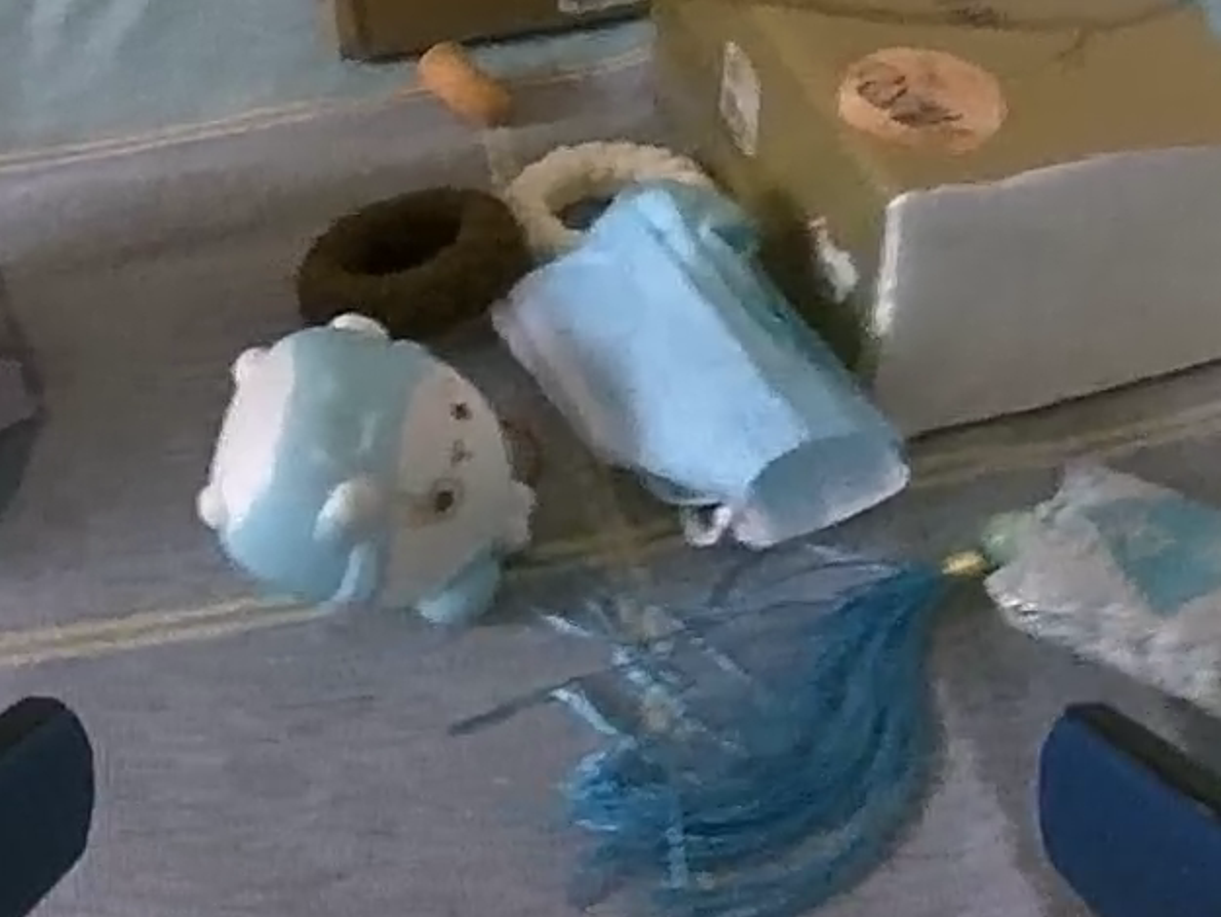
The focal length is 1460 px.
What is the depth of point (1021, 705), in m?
0.228
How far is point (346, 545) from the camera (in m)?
0.222
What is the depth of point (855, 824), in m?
0.215
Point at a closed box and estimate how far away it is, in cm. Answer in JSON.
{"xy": [976, 123], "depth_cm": 24.6}
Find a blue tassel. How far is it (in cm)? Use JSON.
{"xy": [753, 748], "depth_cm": 22.5}
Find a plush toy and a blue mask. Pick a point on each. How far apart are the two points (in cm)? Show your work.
Plush toy: pixel (373, 473), depth ~ 22.2 cm
Blue mask: pixel (695, 367), depth ~ 24.1 cm
Offset across the image ~ 5.3 cm
Depth offset = 24.1 - 22.2 = 1.9 cm
Distance = sqrt(offset across the image**2 + depth offset**2) = sqrt(5.3**2 + 1.9**2) = 5.6 cm
